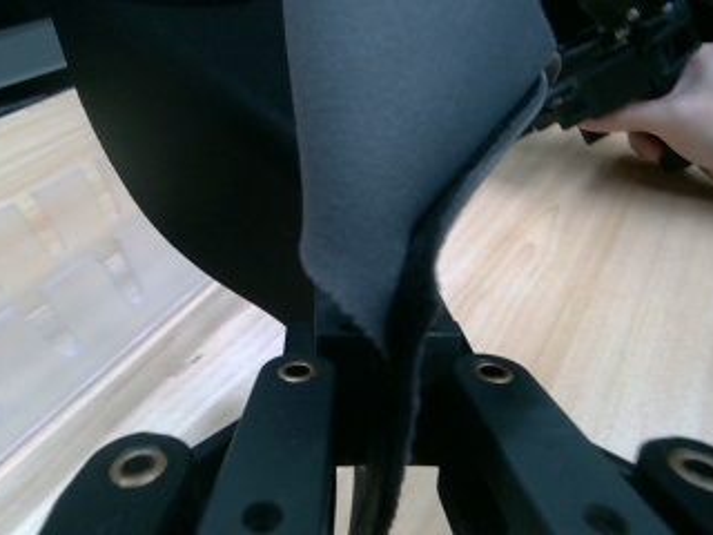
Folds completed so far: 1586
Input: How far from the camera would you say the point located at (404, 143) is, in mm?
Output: Approx. 68 millimetres
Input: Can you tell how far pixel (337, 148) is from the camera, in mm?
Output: Approx. 68 millimetres
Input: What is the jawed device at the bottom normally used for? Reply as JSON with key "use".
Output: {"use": "gripping and holding objects"}
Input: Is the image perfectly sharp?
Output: No, it looks somewhat soft and grainy.
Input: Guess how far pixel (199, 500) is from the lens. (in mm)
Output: Approx. 60 millimetres
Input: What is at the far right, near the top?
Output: Part of a person's hand
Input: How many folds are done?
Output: 1586 folds
